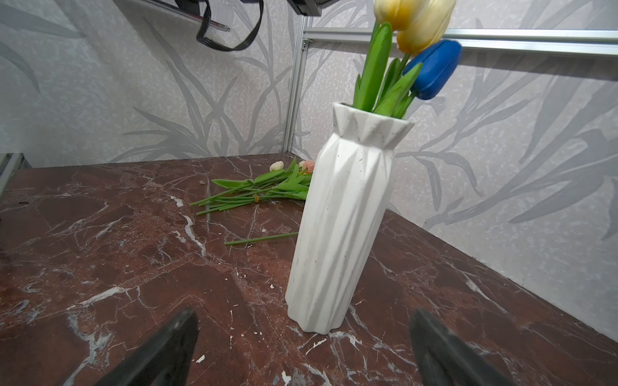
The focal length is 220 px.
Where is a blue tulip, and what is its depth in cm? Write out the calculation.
Location: (441, 57)
Edge pixels: (421, 52), (447, 79)
Span in the image = √((447 − 421)² + (79 − 52)²) = 37 px
Real span ≈ 2.9 cm
Depth = focal length × real span / span in the image = 220 × 2.9 / 37 = 17.2 cm
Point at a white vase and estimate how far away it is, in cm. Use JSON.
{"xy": [351, 188], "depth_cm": 18.7}
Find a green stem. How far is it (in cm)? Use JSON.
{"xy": [286, 235], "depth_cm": 41.5}
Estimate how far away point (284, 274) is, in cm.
33.6
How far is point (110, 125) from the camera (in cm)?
55.9
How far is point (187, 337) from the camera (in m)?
0.086
